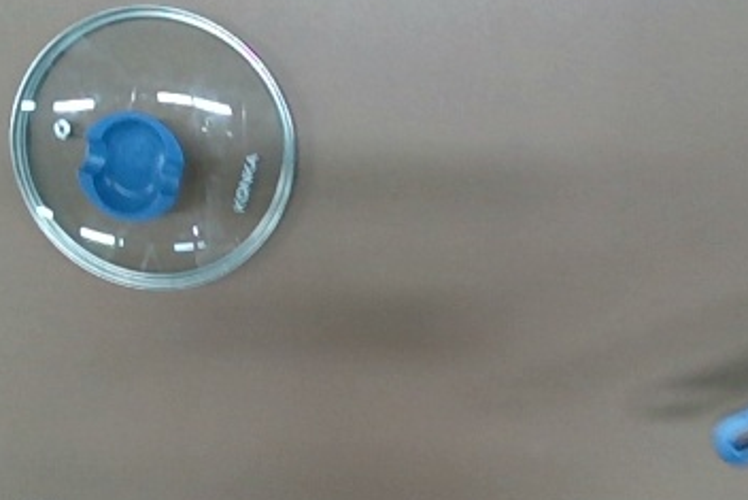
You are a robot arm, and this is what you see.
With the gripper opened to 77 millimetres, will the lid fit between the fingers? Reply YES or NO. NO
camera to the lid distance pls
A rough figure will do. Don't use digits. Four hundred sixty-nine millimetres
